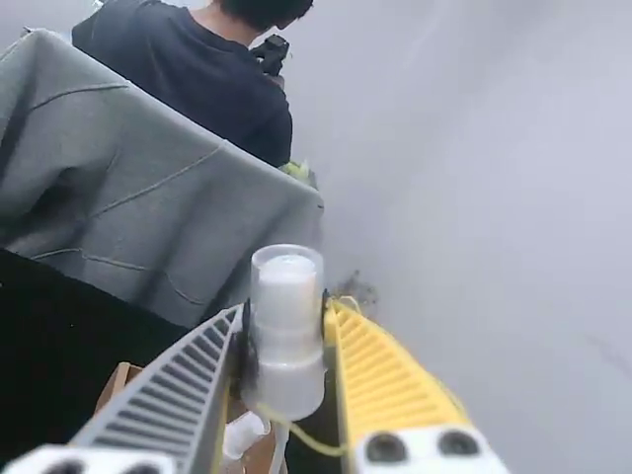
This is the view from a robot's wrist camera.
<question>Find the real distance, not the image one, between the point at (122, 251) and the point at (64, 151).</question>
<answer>150 mm</answer>
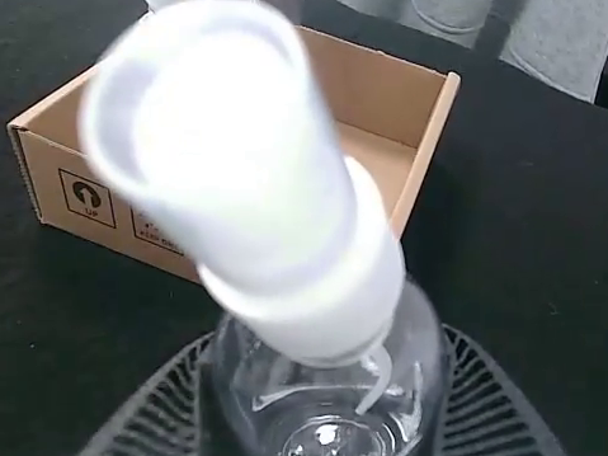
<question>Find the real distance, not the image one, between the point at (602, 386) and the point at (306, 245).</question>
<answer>217 mm</answer>
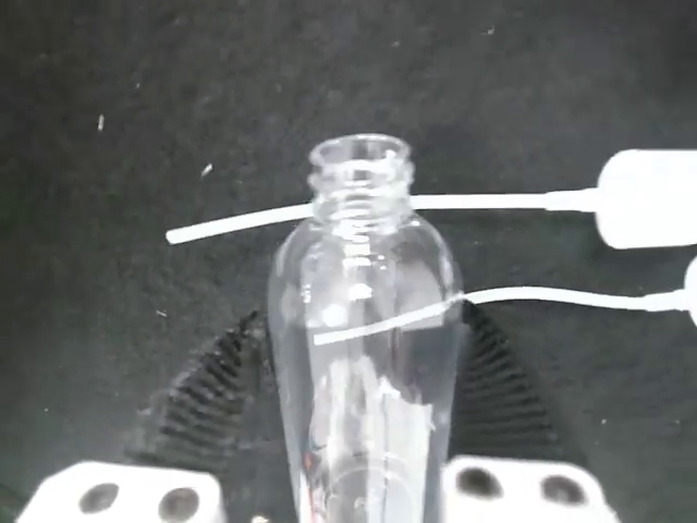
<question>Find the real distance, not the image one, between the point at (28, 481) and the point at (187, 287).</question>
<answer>98 mm</answer>
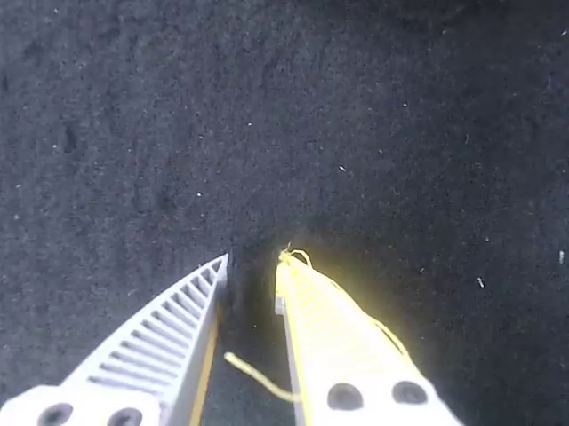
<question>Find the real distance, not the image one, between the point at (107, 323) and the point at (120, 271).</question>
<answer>18 mm</answer>
